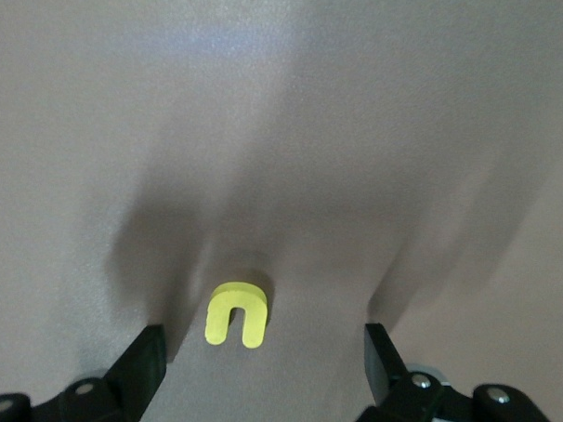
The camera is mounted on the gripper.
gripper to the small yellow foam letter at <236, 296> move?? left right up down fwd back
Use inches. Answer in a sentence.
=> For the tool tip to get to the small yellow foam letter at <236, 296>, move it 0.4 inches to the left, 1.1 inches up and 1.0 inches back.
